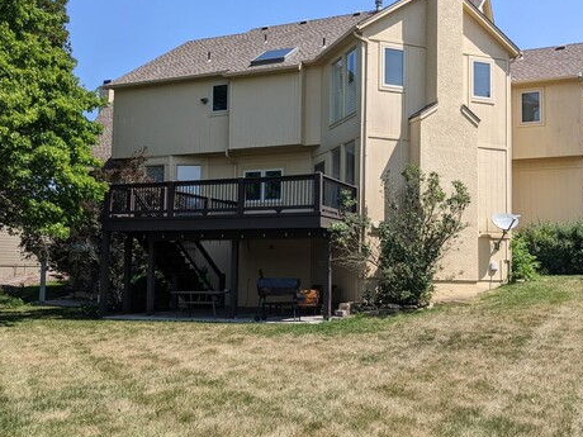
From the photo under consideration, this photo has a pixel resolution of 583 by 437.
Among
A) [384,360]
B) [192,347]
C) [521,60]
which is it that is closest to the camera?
[384,360]

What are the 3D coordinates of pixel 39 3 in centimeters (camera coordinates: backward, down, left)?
(-2052, -718, 838)

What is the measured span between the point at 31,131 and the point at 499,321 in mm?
10640

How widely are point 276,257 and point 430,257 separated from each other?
545cm

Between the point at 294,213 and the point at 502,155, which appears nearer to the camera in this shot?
the point at 294,213

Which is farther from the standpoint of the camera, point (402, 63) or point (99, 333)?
point (402, 63)

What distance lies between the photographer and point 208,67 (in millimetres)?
20369

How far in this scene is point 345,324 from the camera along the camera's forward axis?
12.8m

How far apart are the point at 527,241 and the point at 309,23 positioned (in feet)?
34.7

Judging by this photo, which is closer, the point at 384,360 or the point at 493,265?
the point at 384,360

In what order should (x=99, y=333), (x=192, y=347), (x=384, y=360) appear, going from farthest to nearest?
(x=99, y=333) > (x=192, y=347) > (x=384, y=360)

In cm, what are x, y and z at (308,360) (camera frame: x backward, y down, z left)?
(-916, 212, -26)

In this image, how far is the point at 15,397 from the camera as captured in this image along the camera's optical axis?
7.25 metres

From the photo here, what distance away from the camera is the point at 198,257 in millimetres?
19383

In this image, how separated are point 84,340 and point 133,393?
502 cm

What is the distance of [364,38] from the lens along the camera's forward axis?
1609cm

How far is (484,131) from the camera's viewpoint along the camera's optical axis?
17206 millimetres

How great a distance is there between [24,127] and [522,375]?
11.1 metres

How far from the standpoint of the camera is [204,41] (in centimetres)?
2314

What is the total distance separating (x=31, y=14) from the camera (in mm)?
15045

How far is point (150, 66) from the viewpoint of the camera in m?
22.0

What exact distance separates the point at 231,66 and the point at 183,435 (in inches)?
622

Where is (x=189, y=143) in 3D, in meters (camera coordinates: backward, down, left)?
(-19.90, -2.43, 3.30)
